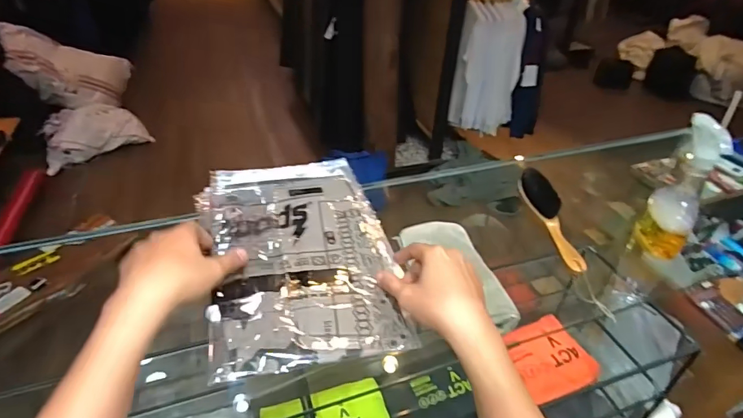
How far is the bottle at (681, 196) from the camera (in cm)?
67.1
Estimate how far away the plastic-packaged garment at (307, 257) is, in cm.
55.0
